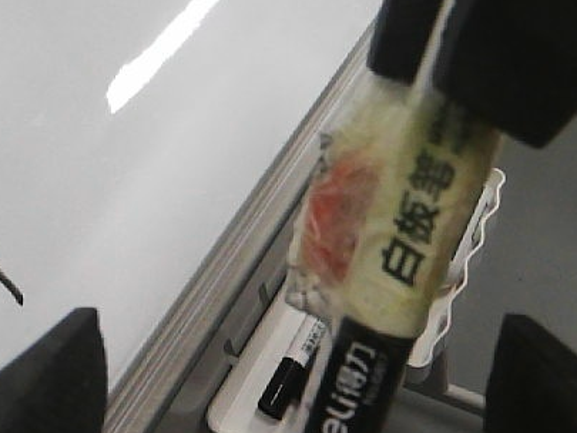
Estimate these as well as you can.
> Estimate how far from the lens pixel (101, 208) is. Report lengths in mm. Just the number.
258
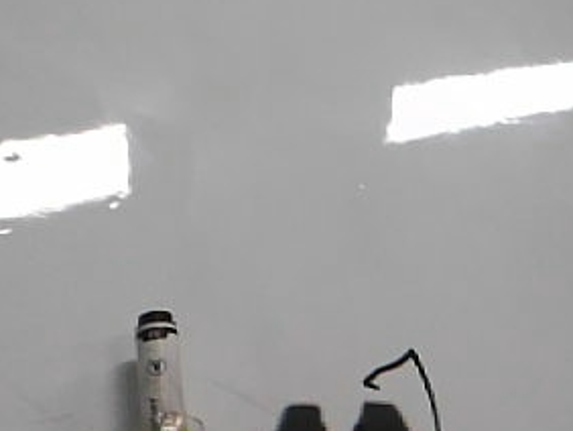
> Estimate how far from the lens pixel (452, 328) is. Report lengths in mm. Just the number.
463
